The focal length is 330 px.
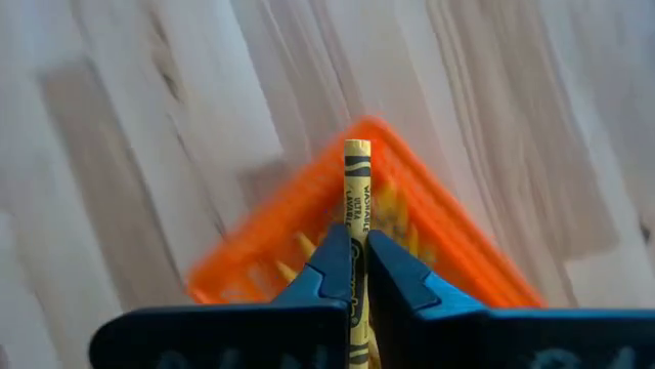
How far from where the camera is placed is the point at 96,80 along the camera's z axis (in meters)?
0.205

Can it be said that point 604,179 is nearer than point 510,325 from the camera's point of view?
No

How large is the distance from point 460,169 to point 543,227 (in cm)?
5.8

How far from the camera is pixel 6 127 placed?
0.210 meters

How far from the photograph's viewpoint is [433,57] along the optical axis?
191mm

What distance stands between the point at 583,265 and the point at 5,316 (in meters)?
0.360

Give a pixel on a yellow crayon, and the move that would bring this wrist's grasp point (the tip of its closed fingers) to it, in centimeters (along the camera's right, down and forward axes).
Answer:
(356, 215), offset (-0.4, -0.9, -1.3)

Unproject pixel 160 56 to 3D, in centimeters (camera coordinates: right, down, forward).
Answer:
(-10.6, -7.7, 20.2)

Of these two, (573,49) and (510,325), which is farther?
(573,49)

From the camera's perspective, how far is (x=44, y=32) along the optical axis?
0.675ft

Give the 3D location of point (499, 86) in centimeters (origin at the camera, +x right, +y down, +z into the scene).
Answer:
(9.5, -5.5, 18.9)

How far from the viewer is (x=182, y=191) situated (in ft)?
0.670

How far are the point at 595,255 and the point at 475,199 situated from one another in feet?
0.247

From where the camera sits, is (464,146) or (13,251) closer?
(464,146)

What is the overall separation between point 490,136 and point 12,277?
12.26 inches

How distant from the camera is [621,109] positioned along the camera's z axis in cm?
18.5

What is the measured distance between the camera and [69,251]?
0.211m

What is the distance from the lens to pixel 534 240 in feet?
0.627
